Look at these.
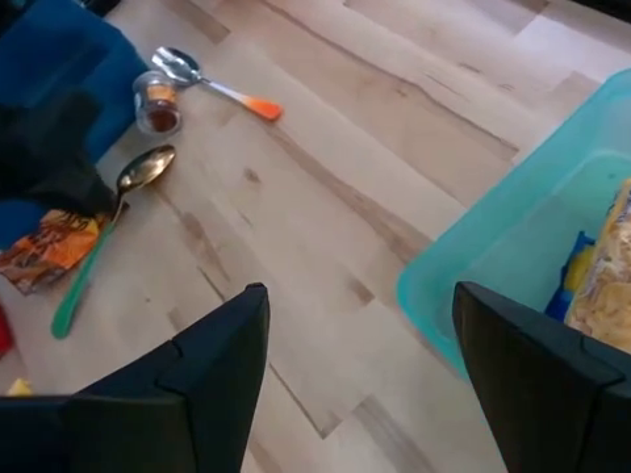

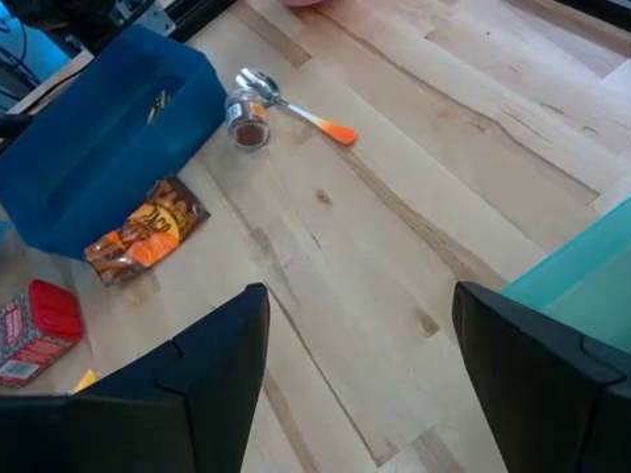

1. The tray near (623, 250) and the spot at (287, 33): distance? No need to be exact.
Measured in 3D, the distance from the tray near (623, 250) to the spot at (287, 33) is 17 in.
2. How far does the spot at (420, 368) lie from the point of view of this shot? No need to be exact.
The range from the camera to the spot at (420, 368) is 11 in.
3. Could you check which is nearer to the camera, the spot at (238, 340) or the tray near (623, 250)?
Comparing the spot at (238, 340) and the tray near (623, 250), the smaller distance from the camera belongs to the spot at (238, 340).
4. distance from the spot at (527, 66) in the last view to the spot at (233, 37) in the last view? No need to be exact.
The direct distance between the spot at (527, 66) in the last view and the spot at (233, 37) in the last view works out to 14 in.
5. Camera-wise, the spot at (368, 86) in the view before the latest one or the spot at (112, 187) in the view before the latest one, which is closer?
Depth-wise, of the spot at (368, 86) in the view before the latest one and the spot at (112, 187) in the view before the latest one, the nearer is the spot at (368, 86) in the view before the latest one.
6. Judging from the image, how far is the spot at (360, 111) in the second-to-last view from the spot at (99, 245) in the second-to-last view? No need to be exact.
As the crow flies, the spot at (360, 111) in the second-to-last view to the spot at (99, 245) in the second-to-last view is 11 in.
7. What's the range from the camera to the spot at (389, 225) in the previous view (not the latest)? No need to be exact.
The spot at (389, 225) in the previous view (not the latest) is at a depth of 12 in.
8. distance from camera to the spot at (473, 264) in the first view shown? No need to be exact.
The distance from the camera to the spot at (473, 264) in the first view shown is 11 in.
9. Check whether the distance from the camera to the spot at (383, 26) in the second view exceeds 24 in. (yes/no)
No
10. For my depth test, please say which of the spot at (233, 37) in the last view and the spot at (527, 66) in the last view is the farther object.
Of the spot at (233, 37) in the last view and the spot at (527, 66) in the last view, the more distant from the viewpoint is the spot at (233, 37) in the last view.
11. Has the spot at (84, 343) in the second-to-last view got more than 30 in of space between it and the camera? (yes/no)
No
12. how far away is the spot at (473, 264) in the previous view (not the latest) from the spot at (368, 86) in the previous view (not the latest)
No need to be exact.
The vector from the spot at (368, 86) in the previous view (not the latest) to the spot at (473, 264) in the previous view (not the latest) has a length of 7 in.
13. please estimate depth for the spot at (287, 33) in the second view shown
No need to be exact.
The z-distance from the camera to the spot at (287, 33) in the second view shown is 20 in.
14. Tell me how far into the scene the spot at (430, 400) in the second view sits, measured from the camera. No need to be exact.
The estimated depth of the spot at (430, 400) in the second view from the camera is 11 in.
